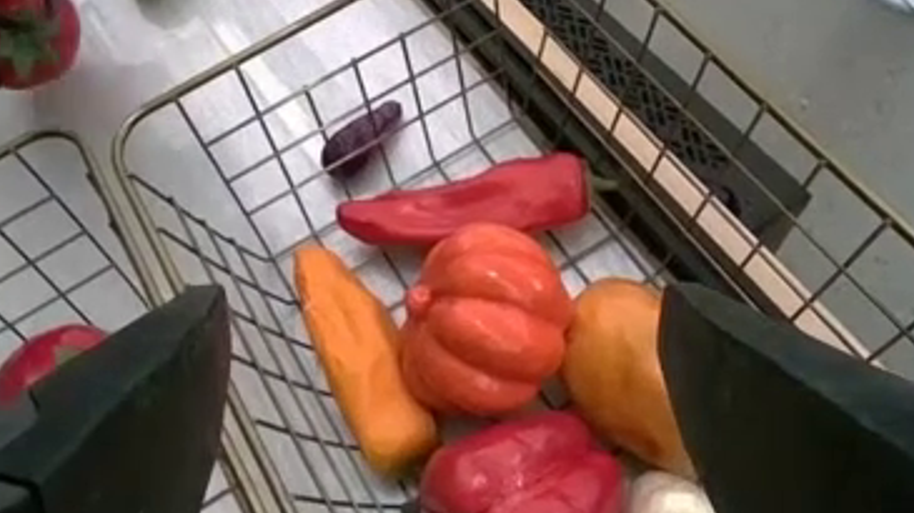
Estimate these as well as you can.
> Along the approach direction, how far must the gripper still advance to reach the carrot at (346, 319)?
Looking down the gripper's axis, the fingertips are behind the carrot at (346, 319) by 9.5 inches.
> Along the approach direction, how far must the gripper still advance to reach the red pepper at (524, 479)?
Looking down the gripper's axis, the fingertips are behind the red pepper at (524, 479) by 6.1 inches.
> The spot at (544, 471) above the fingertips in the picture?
No.
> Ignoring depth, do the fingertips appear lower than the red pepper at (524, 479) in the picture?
No.
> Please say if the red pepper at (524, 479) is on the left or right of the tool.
The red pepper at (524, 479) is positioned to the gripper's right.
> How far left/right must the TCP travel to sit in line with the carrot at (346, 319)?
The horizontal offset in the image from the tool tip to the carrot at (346, 319) is 0.9 inches left.
